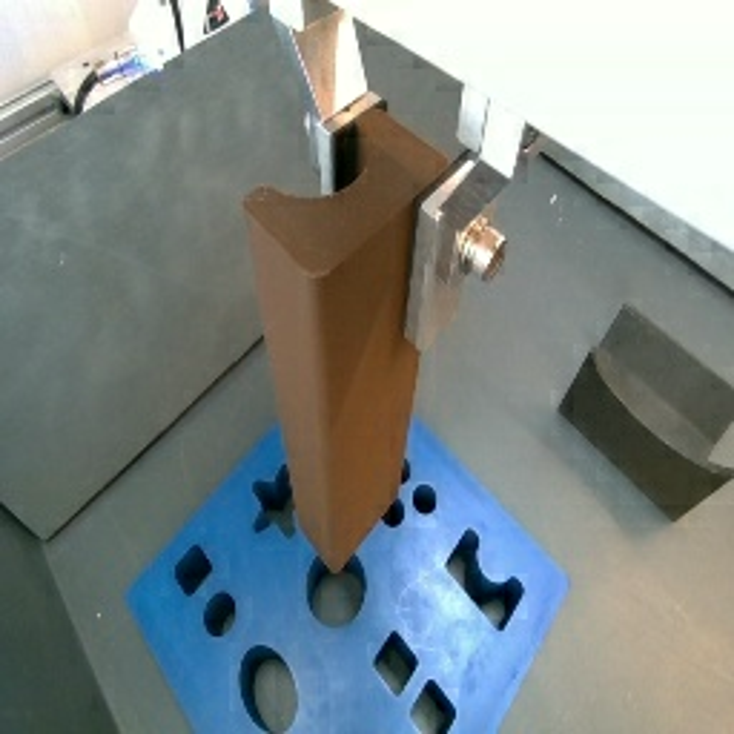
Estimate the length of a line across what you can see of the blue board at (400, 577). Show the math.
True size ≈ 30.4 cm
Edges: (141, 577), (563, 577)
Apparent size = 563 − 141 = 422 px
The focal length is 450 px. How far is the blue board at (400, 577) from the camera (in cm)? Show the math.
Depth = focal length × true size ÷ apparent size = 450 × 30.4 ÷ 422 = 32.4 cm
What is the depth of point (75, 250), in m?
0.338
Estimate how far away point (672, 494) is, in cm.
37.1
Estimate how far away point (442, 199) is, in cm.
11.7
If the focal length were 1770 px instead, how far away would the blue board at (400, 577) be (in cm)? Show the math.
Depth = focal length × true size ÷ apparent size = 1770 × 30.4 ÷ 422 = 127.5 cm
